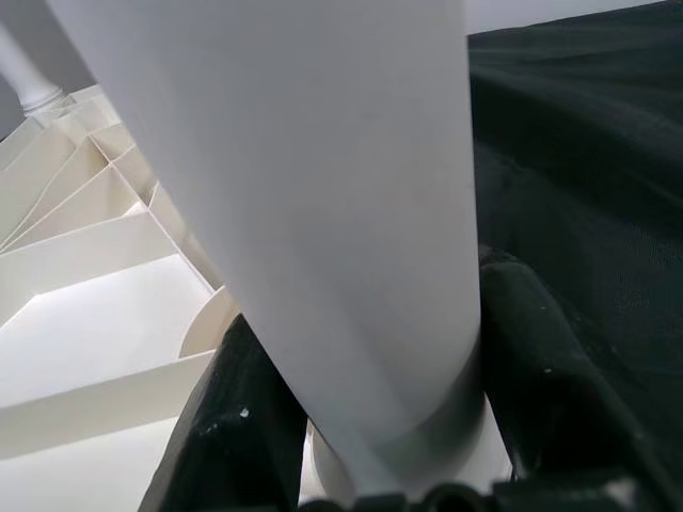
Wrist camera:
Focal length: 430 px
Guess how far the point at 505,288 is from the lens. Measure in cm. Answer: 6.5 cm.
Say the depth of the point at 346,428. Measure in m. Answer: 0.066 m.
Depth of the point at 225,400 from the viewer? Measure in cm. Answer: 5.7 cm.
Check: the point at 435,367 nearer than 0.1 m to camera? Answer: Yes.
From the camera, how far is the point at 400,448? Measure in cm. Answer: 6.8 cm.
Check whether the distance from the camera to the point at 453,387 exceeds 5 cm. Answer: Yes.
